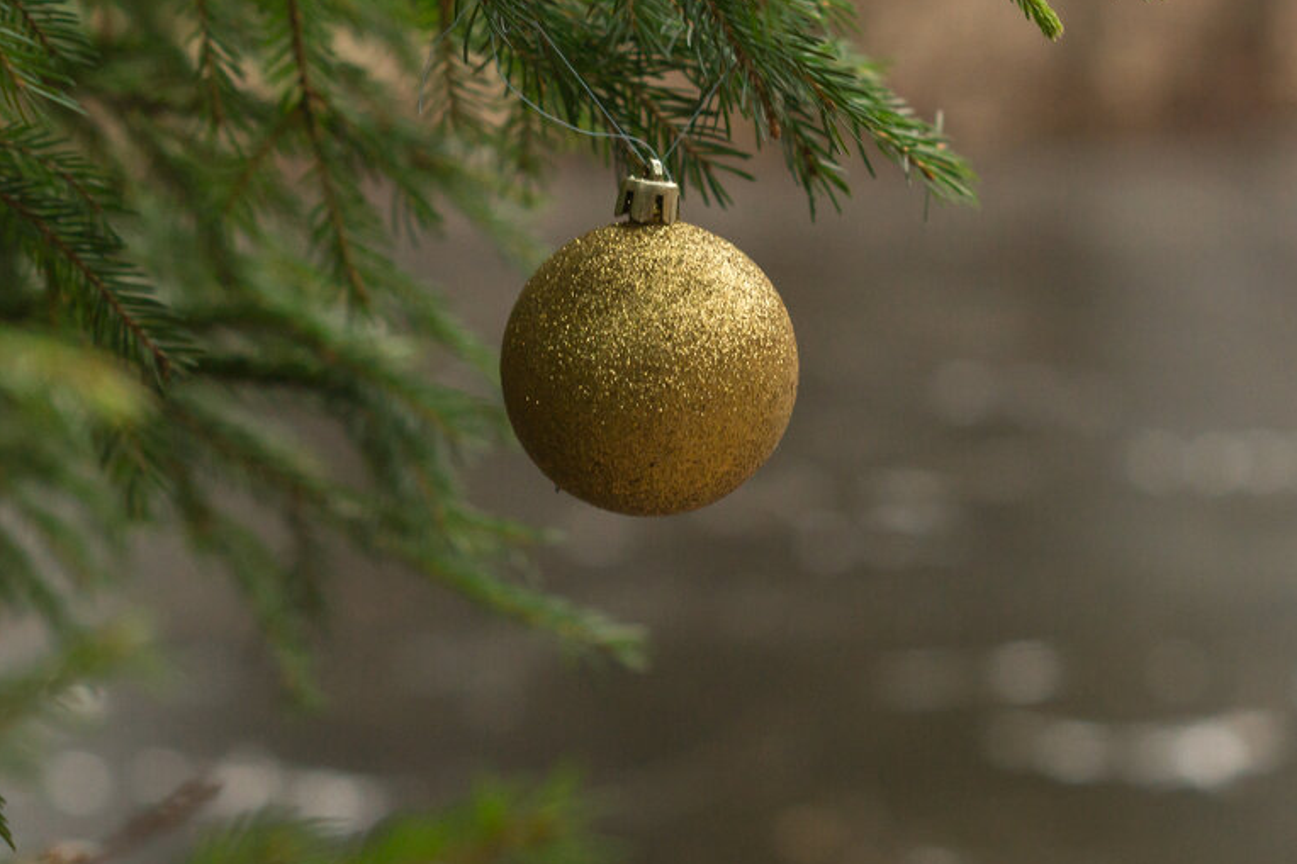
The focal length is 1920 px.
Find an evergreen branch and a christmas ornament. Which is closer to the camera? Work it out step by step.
Evergreen branch: at (314, 119), depth ≈ 44.9 cm
Christmas ornament: at (647, 362), depth ≈ 36.7 cm
Compare the depths: 36.7 < 44.9
Closer to the camera: christmas ornament
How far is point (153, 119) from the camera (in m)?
0.529
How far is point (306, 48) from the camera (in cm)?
43.8
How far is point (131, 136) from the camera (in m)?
0.532
